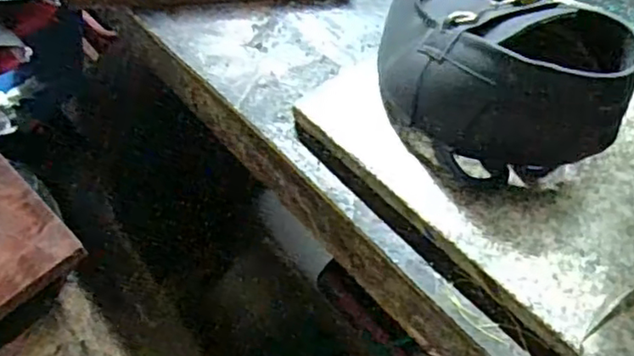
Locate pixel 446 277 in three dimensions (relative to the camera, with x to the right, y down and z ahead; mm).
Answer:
(89, 68, 440)

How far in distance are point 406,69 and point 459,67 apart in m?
0.055

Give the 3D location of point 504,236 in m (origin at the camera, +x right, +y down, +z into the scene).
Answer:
(0.126, 0.040, 0.431)

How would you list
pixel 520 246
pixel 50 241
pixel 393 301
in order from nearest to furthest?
pixel 520 246 < pixel 393 301 < pixel 50 241

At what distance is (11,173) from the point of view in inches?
29.64

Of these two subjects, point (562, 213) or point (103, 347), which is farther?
point (103, 347)

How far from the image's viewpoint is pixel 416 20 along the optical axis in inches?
21.15

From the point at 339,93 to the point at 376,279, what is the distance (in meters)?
0.158

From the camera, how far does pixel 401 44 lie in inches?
20.85

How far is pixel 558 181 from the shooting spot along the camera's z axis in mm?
453

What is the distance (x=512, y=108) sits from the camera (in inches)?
16.82

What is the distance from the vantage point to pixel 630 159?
0.462m

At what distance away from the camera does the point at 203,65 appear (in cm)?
58.5

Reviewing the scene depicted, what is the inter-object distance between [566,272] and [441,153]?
12.2 centimetres

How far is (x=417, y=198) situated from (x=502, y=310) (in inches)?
3.80

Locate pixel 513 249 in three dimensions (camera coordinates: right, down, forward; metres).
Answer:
(0.129, 0.047, 0.424)

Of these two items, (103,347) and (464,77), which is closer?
(464,77)

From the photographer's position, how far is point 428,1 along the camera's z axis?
54.8 centimetres

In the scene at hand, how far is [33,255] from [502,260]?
0.499 metres

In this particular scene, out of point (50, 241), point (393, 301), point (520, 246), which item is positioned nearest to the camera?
point (520, 246)

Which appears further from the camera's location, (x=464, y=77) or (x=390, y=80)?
(x=390, y=80)

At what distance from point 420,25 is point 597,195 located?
192mm

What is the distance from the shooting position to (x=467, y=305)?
0.423 meters
